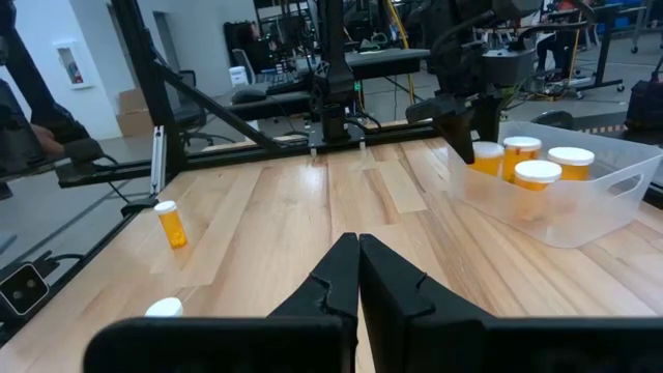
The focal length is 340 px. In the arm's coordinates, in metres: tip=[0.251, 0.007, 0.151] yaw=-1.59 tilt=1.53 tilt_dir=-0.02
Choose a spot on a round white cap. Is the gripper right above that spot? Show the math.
Round white cap: at (171, 306)
Going straight down, the gripper lands: below the picture
Error right in the picture ≈ -0.149 m
Error up in the picture ≈ 0.114 m
Picture right, in the arm's axes = (cos(yaw), sin(yaw)) = (cos(-1.59), sin(-1.59)) = (-0.019, -1.000)
Picture up, in the arm's axes = (-sin(yaw), cos(yaw)) = (1.000, -0.019)
Move = error right × picture right + error up × picture up = -0.149 × (-0.019, -1.000) + 0.114 × (1.000, -0.019) = (0.117, 0.147) m
Target = tip + move = (0.251, 0.007) + (0.117, 0.147) = (0.368, 0.154) m
Distance to move = √(0.117² + 0.147²) = 0.188 m
Lined up (within 0.02 m)? 0.188 ≥ 0.02, so no
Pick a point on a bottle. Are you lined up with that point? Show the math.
Bottle: at (167, 207)
Going straight down, the gripper lands: below the picture
Error right in the picture ≈ -0.236 m
Error up in the picture ≈ 0.300 m
Picture right, in the arm's axes = (cos(yaw), sin(yaw)) = (cos(-1.59), sin(-1.59)) = (-0.019, -1.000)
Picture up, in the arm's axes = (-sin(yaw), cos(yaw)) = (1.000, -0.019)
Move = error right × picture right + error up × picture up = -0.236 × (-0.019, -1.000) + 0.300 × (1.000, -0.019) = (0.304, 0.230) m
Target = tip + move = (0.251, 0.007) + (0.304, 0.230) = (0.555, 0.237) m
Distance to move = √(0.304² + 0.230²) = 0.381 m
Lined up (within 0.02 m)? 0.381 ≥ 0.02, so no
